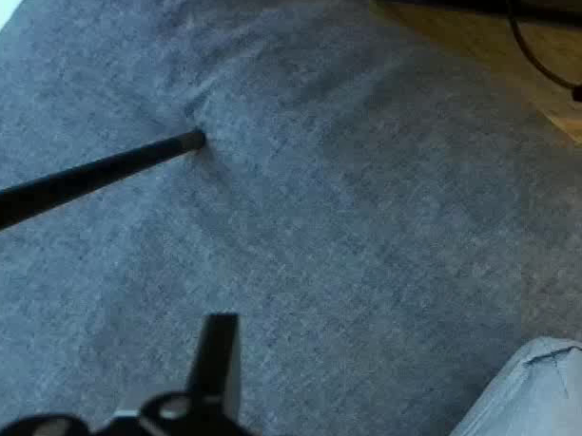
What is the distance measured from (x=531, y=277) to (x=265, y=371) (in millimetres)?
295

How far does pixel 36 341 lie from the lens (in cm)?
80.8

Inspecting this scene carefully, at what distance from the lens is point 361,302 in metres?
0.730

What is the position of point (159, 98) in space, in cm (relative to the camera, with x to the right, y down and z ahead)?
(-14.9, -13.5, 80.4)

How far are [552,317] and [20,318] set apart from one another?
59.2cm

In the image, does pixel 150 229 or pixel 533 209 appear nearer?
pixel 533 209

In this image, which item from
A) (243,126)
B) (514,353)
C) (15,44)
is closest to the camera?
(514,353)

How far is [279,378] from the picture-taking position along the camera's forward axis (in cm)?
75.0

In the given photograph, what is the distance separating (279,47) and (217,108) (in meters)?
0.096

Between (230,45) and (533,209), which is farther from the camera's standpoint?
(230,45)

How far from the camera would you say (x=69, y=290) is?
2.618 feet

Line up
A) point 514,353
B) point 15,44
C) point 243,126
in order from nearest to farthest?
point 514,353 → point 243,126 → point 15,44

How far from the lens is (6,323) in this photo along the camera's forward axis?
817 mm

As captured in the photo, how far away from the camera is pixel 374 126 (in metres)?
0.743

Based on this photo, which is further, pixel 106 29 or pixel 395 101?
pixel 106 29

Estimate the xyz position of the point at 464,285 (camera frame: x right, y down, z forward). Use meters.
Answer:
(0.177, 0.070, 0.709)

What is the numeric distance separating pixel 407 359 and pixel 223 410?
623 mm

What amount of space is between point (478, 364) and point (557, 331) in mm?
84

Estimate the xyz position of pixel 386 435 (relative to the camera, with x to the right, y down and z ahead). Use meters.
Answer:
(0.102, 0.232, 0.728)

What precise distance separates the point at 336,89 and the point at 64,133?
32.3 centimetres

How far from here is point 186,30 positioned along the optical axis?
0.808 meters

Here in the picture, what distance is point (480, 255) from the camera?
27.85 inches

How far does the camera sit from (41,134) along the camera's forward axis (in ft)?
2.738
